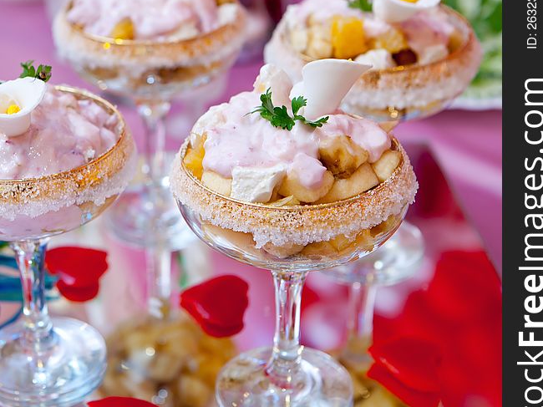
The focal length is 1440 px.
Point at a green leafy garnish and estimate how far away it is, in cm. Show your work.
Location: (283, 113)
Edges: (256, 106), (327, 120)
Size in pixels = √((327 − 256)² + (120 − 106)²) = 72 px
Actual size ≈ 3.0 cm
Distance = focal length × actual size / size in pixels = 1440 × 3.0 / 72 = 60.0 cm
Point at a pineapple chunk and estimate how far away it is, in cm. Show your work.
Location: (302, 190)
Edges: (278, 189), (331, 186)
Size in pixels = √((331 − 278)² + (189 − 186)²) = 53 px
Actual size ≈ 2.1 cm
Distance = focal length × actual size / size in pixels = 1440 × 2.1 / 53 = 57.1 cm
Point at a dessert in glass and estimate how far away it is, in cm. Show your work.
Location: (384, 42)
Edges: (282, 20), (478, 65)
Size in pixels = √((478 − 282)² + (65 − 20)²) = 201 px
Actual size ≈ 10.1 cm
Distance = focal length × actual size / size in pixels = 1440 × 10.1 / 201 = 72.4 cm
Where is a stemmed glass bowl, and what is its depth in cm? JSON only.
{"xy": [291, 251], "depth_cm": 58.6}
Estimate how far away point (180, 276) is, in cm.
77.4
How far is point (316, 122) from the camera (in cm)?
59.3
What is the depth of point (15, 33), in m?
1.070
